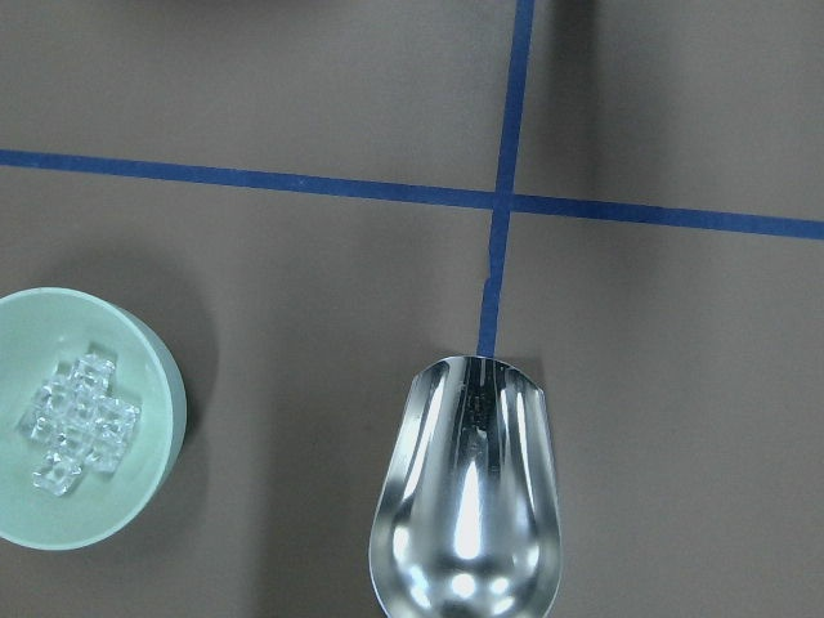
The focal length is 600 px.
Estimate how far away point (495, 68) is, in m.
0.343
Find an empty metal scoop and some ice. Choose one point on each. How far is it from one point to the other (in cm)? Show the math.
Empty metal scoop: at (469, 515), depth ~ 30.6 cm
Ice: at (79, 425), depth ~ 36.0 cm
Offset across the image ~ 23.4 cm
Depth offset = 36.0 - 30.6 = 5.4 cm
Total distance = sqrt(offset across the image**2 + depth offset**2) = sqrt(23.4**2 + 5.4**2) = 24.0 cm
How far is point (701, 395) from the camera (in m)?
0.330
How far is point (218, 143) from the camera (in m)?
0.359
